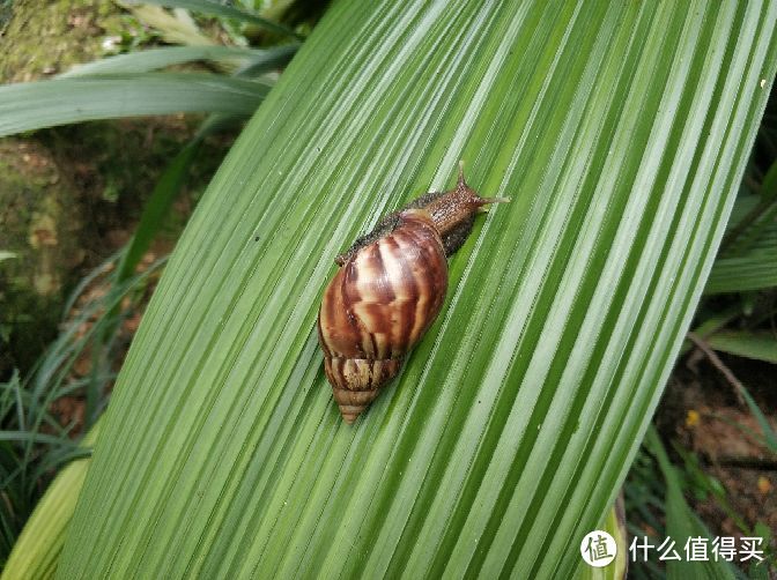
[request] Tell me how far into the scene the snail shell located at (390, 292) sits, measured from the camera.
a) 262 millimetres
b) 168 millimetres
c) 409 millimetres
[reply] b
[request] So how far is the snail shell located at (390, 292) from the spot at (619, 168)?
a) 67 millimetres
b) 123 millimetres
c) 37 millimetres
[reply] a
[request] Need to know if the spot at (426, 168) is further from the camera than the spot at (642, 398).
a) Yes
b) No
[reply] a
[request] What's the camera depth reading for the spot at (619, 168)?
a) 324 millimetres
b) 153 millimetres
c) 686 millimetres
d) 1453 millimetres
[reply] b
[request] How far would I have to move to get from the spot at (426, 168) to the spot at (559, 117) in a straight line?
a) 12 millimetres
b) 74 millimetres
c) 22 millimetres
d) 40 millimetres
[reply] d
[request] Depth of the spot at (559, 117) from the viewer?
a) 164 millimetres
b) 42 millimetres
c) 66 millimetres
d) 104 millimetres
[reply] a
